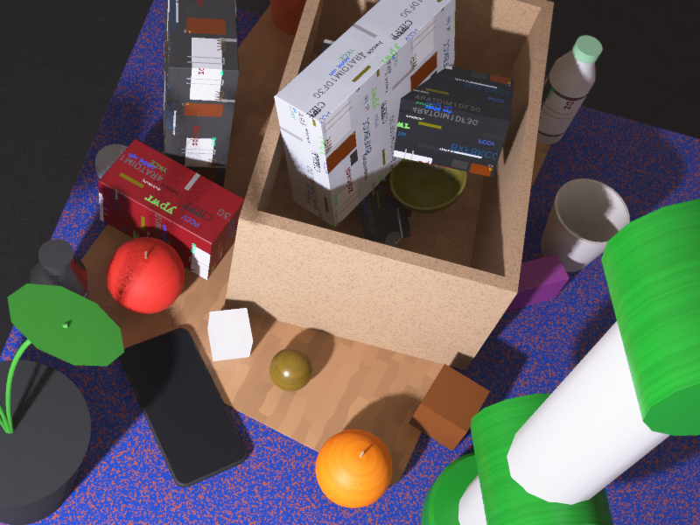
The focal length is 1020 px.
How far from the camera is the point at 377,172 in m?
1.052

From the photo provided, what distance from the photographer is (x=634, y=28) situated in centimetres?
230.1

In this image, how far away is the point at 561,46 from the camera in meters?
2.229

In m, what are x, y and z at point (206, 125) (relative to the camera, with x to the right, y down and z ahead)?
(-0.143, -0.137, 1.023)

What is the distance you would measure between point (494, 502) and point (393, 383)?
0.786ft

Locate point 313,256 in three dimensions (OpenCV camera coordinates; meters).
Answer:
(-0.033, -0.005, 0.944)

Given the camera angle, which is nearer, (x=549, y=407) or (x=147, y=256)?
(x=549, y=407)

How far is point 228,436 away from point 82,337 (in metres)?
0.307

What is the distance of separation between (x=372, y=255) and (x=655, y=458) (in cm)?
38.9

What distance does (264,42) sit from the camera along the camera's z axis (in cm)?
124.9

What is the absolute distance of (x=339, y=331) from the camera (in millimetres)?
1055

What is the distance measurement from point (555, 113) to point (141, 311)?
0.535m

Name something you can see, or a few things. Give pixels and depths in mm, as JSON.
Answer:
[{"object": "cube", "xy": [229, 334], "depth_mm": 1002}, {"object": "cup", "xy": [585, 219], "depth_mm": 1169}]

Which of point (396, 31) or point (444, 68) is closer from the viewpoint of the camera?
point (396, 31)

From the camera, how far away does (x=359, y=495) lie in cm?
93.0

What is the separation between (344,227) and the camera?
113.0cm

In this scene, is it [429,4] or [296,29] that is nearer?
[429,4]

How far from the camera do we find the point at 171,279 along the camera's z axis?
99.7 centimetres
